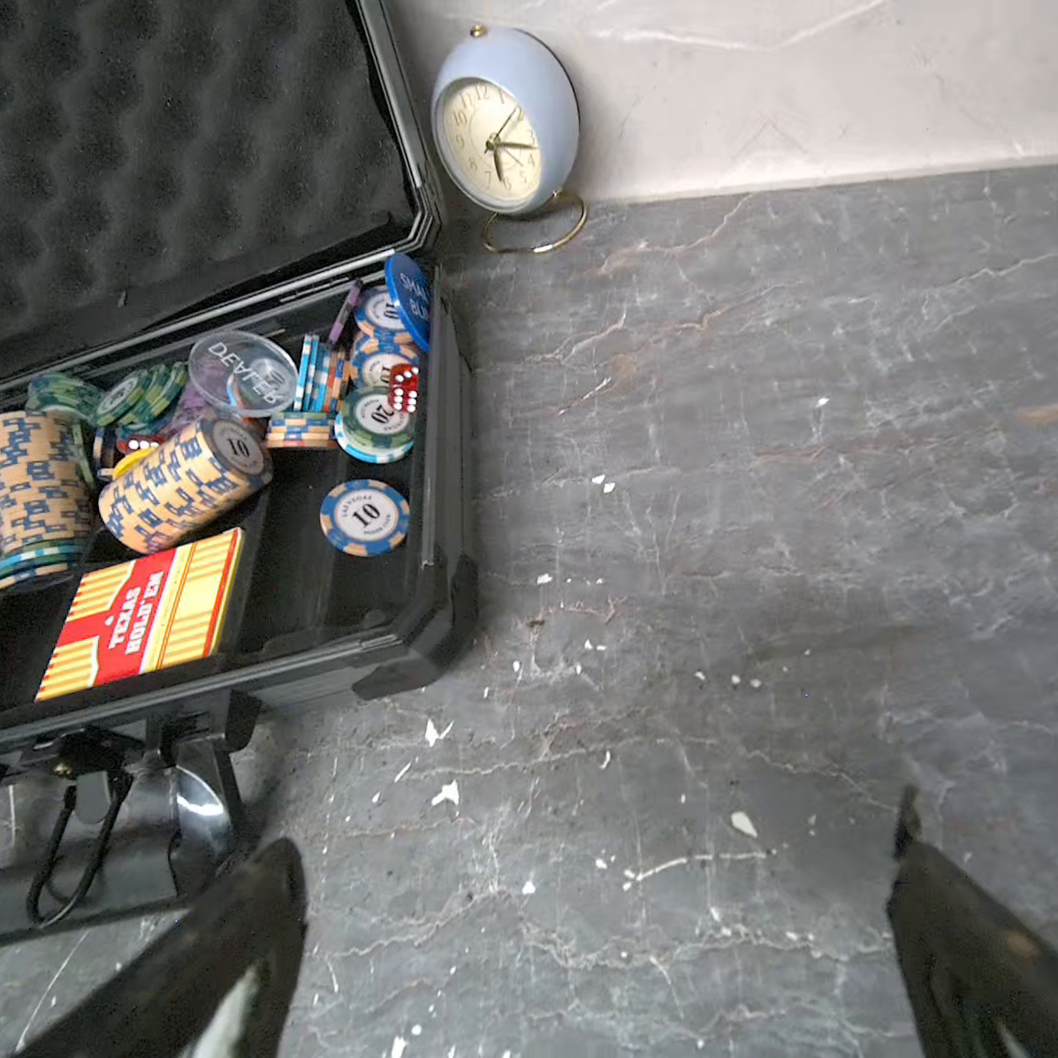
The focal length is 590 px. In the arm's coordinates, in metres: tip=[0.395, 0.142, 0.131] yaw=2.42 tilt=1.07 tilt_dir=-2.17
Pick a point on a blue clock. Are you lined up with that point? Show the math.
Blue clock: pixel (503, 125)
Where the gripper would land if it went straight down: (695, 916)
Offset right in the picture ≈ -0.079 m
Offset up in the picture ≈ 0.365 m
Picture right, in the arm's axes = (cos(yaw), sin(yaw)) = (cos(2.42), sin(2.42)) = (-0.751, 0.661)
Picture up, in the arm's axes = (-sin(yaw), cos(yaw)) = (-0.661, -0.751)
Move = offset right × picture right + offset up × picture up = -0.079 × (-0.751, 0.661) + 0.365 × (-0.661, -0.751) = (-0.182, -0.326) m
New position = tip + move = (0.395, 0.142) + (-0.182, -0.326) = (0.213, -0.184) m
Length of the move = √((-0.182)² + (-0.326)²) = 0.373 m
Lined up (within 0.02 m)? 0.373 ≥ 0.02, so no
